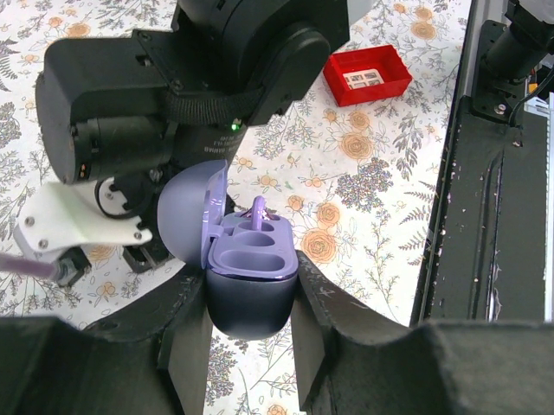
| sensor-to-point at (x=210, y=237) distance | 119 mm |
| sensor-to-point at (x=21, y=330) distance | 32 mm |
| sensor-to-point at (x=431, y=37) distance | 587 mm |
